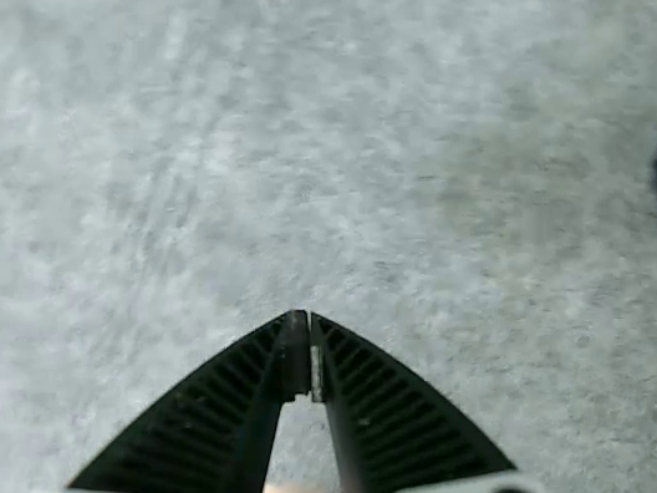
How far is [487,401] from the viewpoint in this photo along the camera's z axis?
0.684 feet

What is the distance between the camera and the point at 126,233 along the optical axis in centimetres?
18.6

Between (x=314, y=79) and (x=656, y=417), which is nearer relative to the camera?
(x=314, y=79)

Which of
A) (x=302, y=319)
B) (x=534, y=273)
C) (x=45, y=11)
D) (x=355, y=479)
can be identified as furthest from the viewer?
(x=534, y=273)

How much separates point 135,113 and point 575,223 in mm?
143

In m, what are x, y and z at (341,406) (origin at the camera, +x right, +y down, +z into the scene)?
(0.002, 0.029, 0.103)

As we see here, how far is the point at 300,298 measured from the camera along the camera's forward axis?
19.4cm

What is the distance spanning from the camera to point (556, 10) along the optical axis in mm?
161

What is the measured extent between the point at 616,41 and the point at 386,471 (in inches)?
5.66

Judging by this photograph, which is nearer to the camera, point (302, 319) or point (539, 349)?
point (302, 319)

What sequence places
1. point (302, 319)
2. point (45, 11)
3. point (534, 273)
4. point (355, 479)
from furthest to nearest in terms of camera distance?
point (534, 273) > point (45, 11) > point (302, 319) > point (355, 479)

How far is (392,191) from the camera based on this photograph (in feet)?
0.590

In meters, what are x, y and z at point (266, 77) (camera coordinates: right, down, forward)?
(-0.018, -0.050, 0.168)

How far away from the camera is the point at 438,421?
9.6 centimetres

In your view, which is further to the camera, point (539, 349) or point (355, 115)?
point (539, 349)

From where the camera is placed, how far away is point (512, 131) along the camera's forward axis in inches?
6.80

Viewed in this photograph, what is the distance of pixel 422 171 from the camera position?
177 millimetres

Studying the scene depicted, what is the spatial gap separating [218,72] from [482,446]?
127 mm

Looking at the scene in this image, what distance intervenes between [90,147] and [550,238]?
0.149 meters

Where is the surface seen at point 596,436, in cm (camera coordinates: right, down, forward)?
(10.1, 7.1, 21.4)

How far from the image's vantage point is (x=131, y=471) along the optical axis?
0.085 metres

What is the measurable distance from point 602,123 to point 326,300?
4.07 inches
